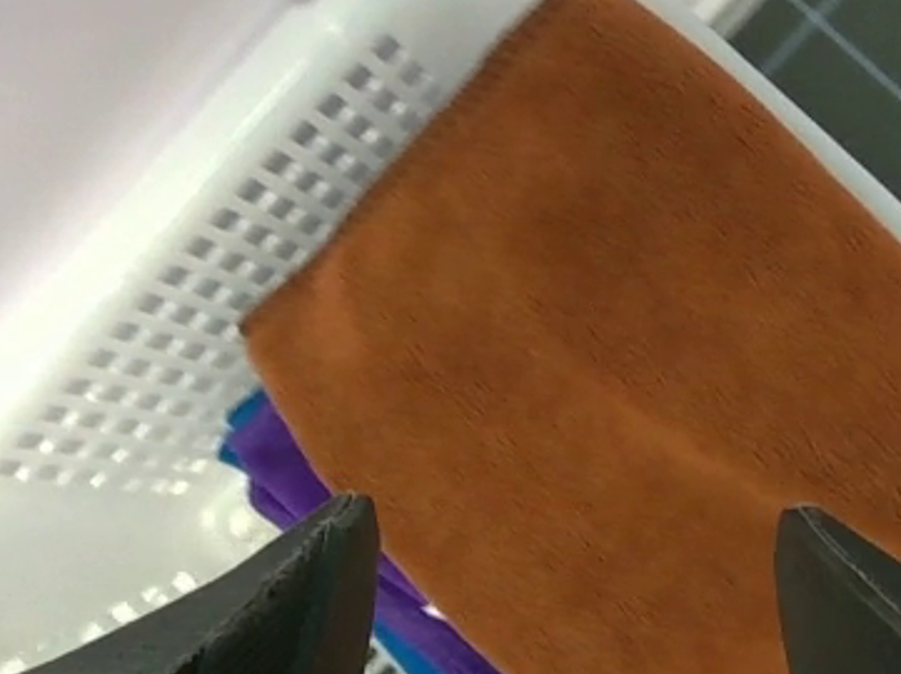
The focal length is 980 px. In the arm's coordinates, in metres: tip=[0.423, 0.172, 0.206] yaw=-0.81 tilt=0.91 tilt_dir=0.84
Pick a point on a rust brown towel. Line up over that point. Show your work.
Rust brown towel: pixel (605, 333)
Going straight down, the gripper lands at: (623, 492)
Offset right in the picture: about -0.004 m
Offset up in the picture: about 0.038 m
Picture right, in the arm's axes = (cos(yaw), sin(yaw)) = (cos(-0.81), sin(-0.81)) = (0.689, -0.724)
Picture up, in the arm's axes = (-sin(yaw), cos(yaw)) = (0.724, 0.689)
Move = offset right * picture right + offset up * picture up = -0.004 * (0.689, -0.724) + 0.038 * (0.724, 0.689) = (0.025, 0.029) m
Goal = tip + move = (0.423, 0.172) + (0.025, 0.029) = (0.448, 0.201) m
Length of the move = sqrt(0.025^2 + 0.029^2) = 0.038 m
Lined up already (within 0.02 m)? 0.038 >= 0.02, so no
